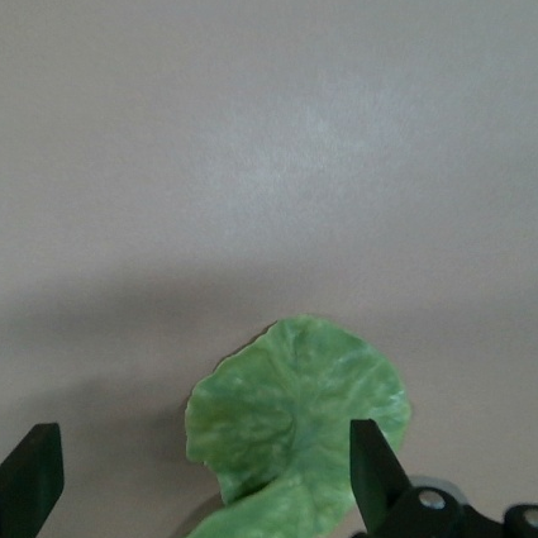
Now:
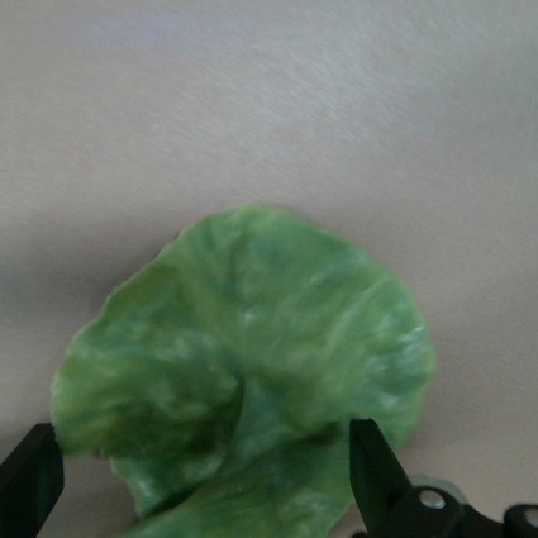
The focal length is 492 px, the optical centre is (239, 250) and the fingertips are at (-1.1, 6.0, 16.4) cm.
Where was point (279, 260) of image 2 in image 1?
[322, 348]
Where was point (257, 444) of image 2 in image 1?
[302, 457]
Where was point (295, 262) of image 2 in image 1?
[331, 350]
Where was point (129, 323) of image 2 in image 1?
[231, 379]
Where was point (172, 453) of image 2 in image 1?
[249, 460]
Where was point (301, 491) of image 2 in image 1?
[328, 488]
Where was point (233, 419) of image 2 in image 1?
[288, 441]
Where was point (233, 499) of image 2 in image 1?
[287, 488]
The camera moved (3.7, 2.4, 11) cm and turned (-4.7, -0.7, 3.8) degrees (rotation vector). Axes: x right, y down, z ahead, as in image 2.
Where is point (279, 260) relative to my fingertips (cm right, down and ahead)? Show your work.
Same point in image 1: (322, 348)
Lens distortion: small
Corrected for the turn = (322, 348) rotated by (4.7, 0.7, -3.8) degrees = (332, 301)
Disparity in x = 332 - 279 = 53 px
Pixels from centre = 332 - 239 = 93 px
Depth = (focal length × move right - pixels from centre × move ahead) / disparity = (492 × 3.7 - 93 × 11) / 53 = (1820.4 - 1023) / 53 = 797.4 / 53 = 15.0 cm
Right of the camera = (x - centre x) × depth / focal length = (279 - 239) × 15.0 / 492 = 1.2 cm
Down from the camera = (y - centre y) × depth / focal length = (260 - 250) × 15.0 / 492 = 0.3 cm
Offset = (right, down, depth) - fingertips = (1.2, 0.3, 15.0) - (-1.1, 6.0, 16.4) = (2.3, -5.7, -1.4) cm
Between the fingers? no
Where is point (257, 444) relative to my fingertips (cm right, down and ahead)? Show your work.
Same point in image 1: (302, 457)
Lens distortion: small
Corrected for the turn = (302, 457) rotated by (4.7, 0.7, -3.8) degrees = (318, 407)
Disparity in x = 318 - 257 = 61 px
Pixels from centre = 318 - 239 = 79 px
Depth = (focal length × move right - pixels from centre × move ahead) / disparity = (492 × 3.7 - 79 × 11) / 61 = (1820.4 - 869) / 61 = 951.4 / 61 = 15.6 cm
Right of the camera = (x - centre x) × depth / focal length = (257 - 239) × 15.6 / 492 = 0.6 cm
Down from the camera = (y - centre y) × depth / focal length = (444 - 250) × 15.6 / 492 = 6.2 cm
Offset = (right, down, depth) - fingertips = (0.6, 6.2, 15.6) - (-1.1, 6.0, 16.4) = (1.7, 0.2, -0.8) cm
Between the fingers? yes
